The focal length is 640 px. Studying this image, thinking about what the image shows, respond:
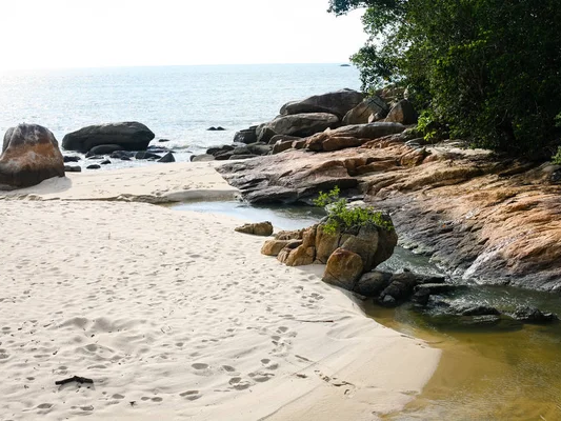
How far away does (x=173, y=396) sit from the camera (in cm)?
715

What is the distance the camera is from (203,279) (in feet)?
37.1

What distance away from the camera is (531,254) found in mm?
12593

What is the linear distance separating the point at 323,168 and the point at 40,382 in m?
15.4

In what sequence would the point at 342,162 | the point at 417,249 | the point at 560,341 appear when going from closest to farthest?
the point at 560,341
the point at 417,249
the point at 342,162

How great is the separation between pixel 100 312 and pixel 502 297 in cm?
709

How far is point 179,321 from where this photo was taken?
9217mm

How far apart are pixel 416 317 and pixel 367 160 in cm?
1158

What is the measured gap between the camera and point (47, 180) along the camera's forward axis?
23272mm

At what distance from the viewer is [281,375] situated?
25.8 ft

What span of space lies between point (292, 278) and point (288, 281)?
0.68ft

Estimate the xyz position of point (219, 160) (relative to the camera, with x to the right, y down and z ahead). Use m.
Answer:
(-2.84, -2.32, 29.70)

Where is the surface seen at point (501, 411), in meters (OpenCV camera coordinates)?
(2.53, 2.29, 7.35)

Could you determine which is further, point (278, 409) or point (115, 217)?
point (115, 217)

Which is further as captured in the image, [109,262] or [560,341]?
[109,262]

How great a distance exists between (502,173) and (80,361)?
1294 cm

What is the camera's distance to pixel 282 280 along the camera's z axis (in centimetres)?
1146

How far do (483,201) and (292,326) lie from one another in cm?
788

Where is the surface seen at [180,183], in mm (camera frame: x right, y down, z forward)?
(-3644, -978, 23285)

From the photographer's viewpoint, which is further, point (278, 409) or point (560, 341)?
point (560, 341)

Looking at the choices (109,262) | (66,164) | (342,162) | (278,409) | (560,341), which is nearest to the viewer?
(278,409)

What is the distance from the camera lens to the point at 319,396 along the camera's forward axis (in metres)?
7.43

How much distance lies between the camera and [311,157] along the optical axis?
2373 cm
